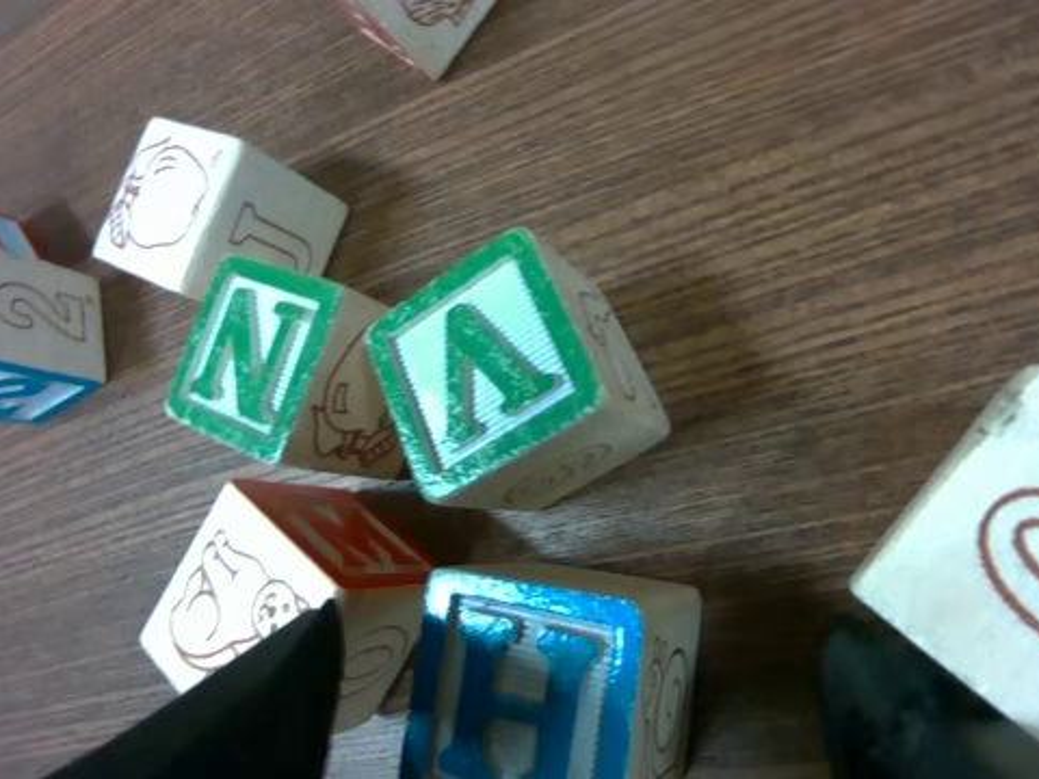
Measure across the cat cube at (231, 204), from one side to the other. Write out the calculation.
Real span ≈ 2.9 cm
Edge pixels: (191, 297), (256, 150)
Span in the image = √((256 - 191)² + (297 - 150)²) = 161 px
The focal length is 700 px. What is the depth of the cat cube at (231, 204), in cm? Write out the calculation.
Distance = focal length × real span / span in the image = 700 × 2.9 / 161 = 12.6 cm
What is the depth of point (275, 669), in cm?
7.5
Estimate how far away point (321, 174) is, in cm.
15.8
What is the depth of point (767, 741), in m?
0.10
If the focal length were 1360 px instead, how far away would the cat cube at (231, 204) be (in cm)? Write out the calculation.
Distance = focal length × real span / span in the image = 1360 × 2.9 / 161 = 24.5 cm
